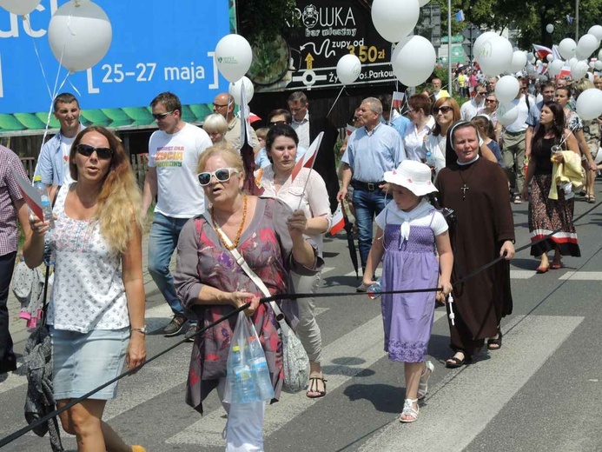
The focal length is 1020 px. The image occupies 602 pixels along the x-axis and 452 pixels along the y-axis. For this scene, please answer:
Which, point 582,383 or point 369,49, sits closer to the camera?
point 582,383

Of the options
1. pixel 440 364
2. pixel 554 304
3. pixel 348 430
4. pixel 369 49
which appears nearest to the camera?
pixel 348 430

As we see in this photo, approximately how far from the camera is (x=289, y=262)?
15.4 ft

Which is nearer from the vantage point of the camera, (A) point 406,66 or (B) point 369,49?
(A) point 406,66

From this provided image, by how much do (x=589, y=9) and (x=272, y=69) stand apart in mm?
45230

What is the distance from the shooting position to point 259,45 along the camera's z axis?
20.1 meters

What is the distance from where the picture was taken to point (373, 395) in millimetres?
6660

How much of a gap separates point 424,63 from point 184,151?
3.28 meters

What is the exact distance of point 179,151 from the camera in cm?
850

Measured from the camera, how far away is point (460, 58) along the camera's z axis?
56.3m

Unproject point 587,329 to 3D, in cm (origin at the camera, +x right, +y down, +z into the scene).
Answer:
(232, 83, 825)

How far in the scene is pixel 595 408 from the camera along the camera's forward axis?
6.17 metres

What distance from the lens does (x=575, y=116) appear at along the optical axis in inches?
473

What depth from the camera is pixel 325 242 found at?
13992 mm

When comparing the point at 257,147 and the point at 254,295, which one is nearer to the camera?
the point at 254,295

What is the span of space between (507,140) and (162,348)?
10.9m

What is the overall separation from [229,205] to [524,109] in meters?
14.0

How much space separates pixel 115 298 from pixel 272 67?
52.2ft

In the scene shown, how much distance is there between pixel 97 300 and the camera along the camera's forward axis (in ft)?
14.9

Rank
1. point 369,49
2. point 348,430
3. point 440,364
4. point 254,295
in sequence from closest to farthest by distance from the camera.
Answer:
point 254,295, point 348,430, point 440,364, point 369,49

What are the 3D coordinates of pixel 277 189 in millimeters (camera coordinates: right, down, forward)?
(-155, -238, 6711)

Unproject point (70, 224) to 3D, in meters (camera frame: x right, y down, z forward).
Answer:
(-1.04, -0.01, 4.59)

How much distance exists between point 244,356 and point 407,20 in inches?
263
